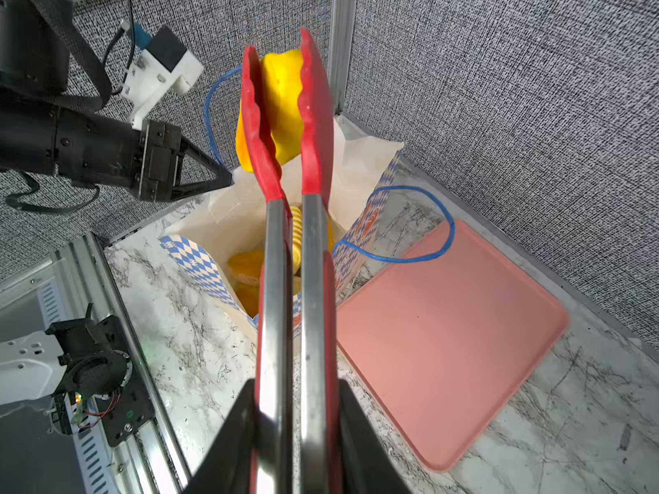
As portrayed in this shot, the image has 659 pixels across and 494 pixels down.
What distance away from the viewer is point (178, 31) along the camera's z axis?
460 mm

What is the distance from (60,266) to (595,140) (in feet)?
3.332

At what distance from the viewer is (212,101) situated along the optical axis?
1.939ft

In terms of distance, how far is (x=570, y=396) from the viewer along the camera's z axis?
507mm

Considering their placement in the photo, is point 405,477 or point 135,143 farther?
point 405,477

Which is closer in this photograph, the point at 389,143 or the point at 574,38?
the point at 389,143

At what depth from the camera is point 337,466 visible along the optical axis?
72 millimetres

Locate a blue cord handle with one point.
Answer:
(396, 260)

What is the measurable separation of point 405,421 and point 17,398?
51.9 cm

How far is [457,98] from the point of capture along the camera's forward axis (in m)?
0.605

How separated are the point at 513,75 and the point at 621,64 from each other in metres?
0.130

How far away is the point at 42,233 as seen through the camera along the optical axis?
50.5cm

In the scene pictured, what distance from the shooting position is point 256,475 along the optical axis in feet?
0.229

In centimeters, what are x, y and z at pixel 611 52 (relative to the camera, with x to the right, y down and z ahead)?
(38.3, -25.1, 42.0)

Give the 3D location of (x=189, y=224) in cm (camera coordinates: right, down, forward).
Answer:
(-15.8, -2.4, 29.5)

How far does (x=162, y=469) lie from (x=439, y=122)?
815 mm

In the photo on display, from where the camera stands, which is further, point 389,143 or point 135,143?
point 389,143

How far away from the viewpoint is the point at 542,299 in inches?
22.78
